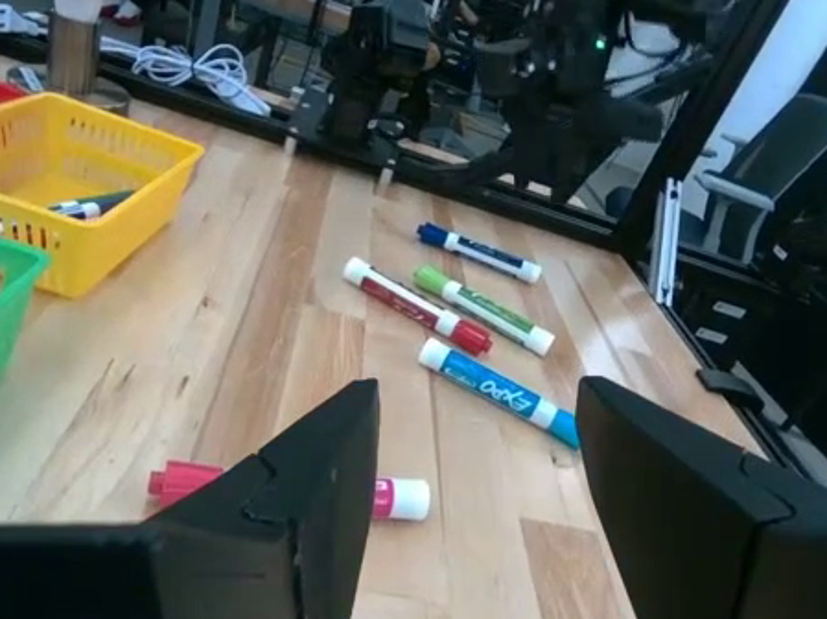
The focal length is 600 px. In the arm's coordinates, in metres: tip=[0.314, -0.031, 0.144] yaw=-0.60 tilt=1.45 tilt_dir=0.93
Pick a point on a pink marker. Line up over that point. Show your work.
Pink marker: pixel (402, 500)
Spot straight below the gripper: below the picture
Offset right in the picture ≈ 0.020 m
Offset up in the picture ≈ 0.118 m
Picture right, in the arm's axes = (cos(yaw), sin(yaw)) = (cos(-0.60), sin(-0.60)) = (0.825, -0.565)
Picture up, in the arm's axes = (-sin(yaw), cos(yaw)) = (0.565, 0.825)
Move = offset right × picture right + offset up × picture up = 0.020 × (0.825, -0.565) + 0.118 × (0.565, 0.825) = (0.083, 0.086) m
Goal = tip + move = (0.314, -0.031) + (0.083, 0.086) = (0.397, 0.055) m
Distance to move = √(0.083² + 0.086²) = 0.120 m
Lined up already (within 0.02 m)? 0.120 ≥ 0.02, so no
